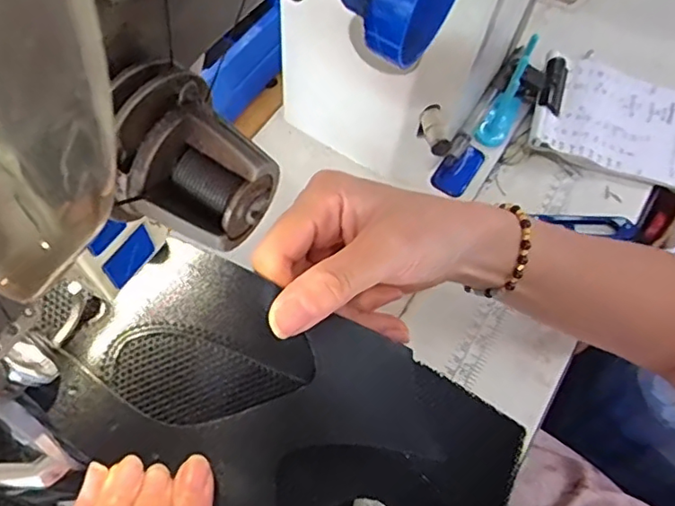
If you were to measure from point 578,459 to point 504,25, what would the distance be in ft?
1.422

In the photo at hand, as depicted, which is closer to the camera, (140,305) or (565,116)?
(140,305)

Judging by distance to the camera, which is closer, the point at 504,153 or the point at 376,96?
the point at 376,96

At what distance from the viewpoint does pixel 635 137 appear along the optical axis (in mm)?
498

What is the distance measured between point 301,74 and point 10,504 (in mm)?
330

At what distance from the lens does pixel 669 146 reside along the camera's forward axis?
49.5 centimetres

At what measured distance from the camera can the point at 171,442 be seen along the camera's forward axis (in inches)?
8.15

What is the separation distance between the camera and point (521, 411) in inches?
15.24

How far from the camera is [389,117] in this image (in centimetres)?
41.0

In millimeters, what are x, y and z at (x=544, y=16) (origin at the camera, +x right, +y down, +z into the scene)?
(217, -248, 613)

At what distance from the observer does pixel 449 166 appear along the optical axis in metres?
0.477

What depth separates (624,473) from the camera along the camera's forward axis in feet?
2.442

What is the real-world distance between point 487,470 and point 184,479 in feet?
0.470

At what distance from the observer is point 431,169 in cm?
48.1

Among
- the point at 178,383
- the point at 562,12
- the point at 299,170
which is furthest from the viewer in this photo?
the point at 562,12

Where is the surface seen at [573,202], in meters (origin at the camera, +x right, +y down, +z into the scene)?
(0.190, -0.041, 0.473)

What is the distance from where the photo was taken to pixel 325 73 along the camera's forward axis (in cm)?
41.3

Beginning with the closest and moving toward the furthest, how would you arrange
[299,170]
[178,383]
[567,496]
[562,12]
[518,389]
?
[178,383], [518,389], [299,170], [567,496], [562,12]

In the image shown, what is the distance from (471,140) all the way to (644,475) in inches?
20.47

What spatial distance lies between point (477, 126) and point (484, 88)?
0.032 metres

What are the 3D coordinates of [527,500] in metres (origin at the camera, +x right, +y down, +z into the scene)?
(0.173, 0.225, 0.532)

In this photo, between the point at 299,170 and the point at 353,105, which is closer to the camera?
the point at 353,105

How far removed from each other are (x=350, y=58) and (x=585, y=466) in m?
0.471
